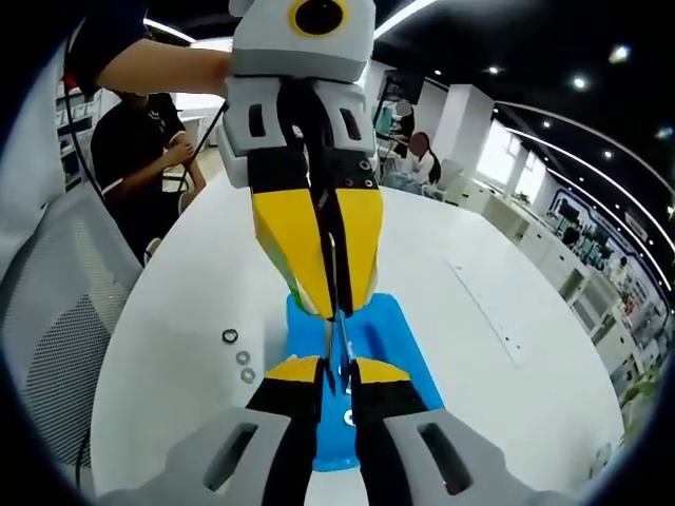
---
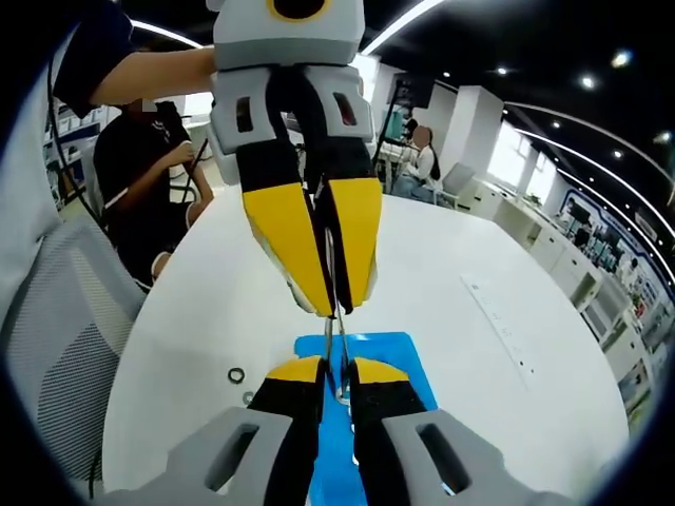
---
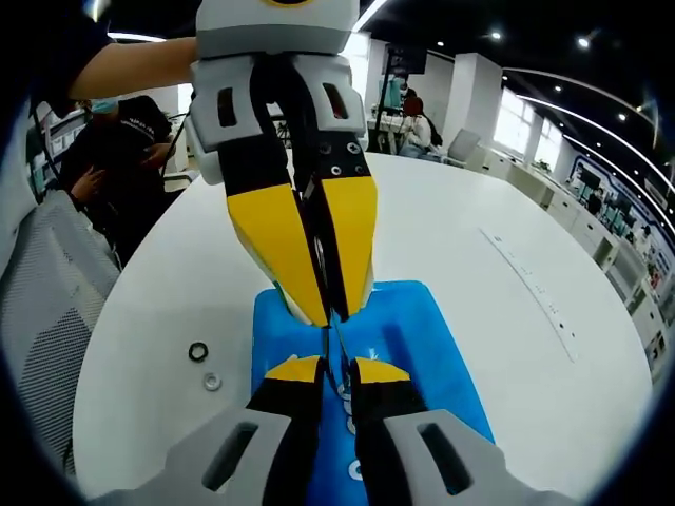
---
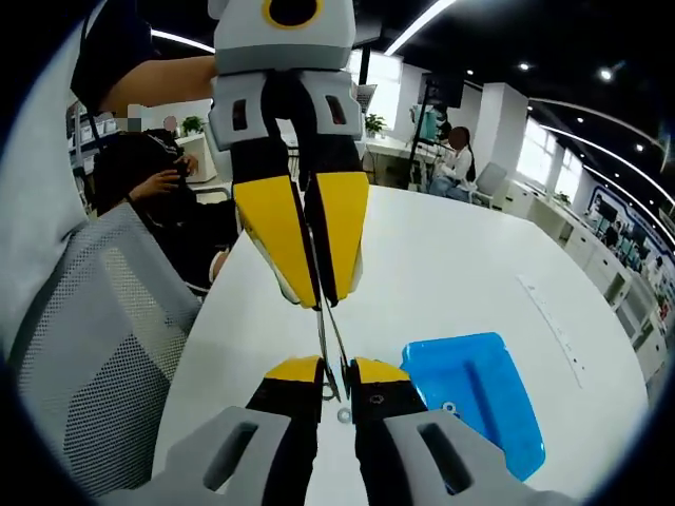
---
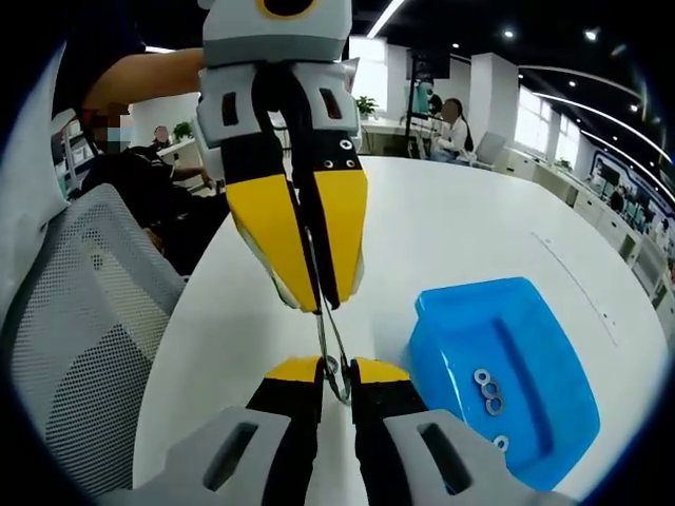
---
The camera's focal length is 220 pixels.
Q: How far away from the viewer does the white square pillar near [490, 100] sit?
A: 2.382 meters.
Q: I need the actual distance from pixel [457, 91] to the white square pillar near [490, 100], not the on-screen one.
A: approx 0.879 meters
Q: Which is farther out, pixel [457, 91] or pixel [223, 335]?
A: Pixel [457, 91] sits farther back.
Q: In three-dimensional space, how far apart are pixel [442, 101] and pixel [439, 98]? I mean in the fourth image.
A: The distance is about 0.044 meters.
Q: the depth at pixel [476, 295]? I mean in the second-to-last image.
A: Maybe 0.317 meters.
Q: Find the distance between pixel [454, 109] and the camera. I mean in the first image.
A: I'd estimate 3.094 meters.
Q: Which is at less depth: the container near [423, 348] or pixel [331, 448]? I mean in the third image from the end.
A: Pixel [331, 448] is closer to the camera.
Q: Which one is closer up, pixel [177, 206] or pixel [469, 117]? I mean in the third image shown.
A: Going with pixel [177, 206].
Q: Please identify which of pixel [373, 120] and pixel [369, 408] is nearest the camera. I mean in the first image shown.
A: I'd say pixel [369, 408].
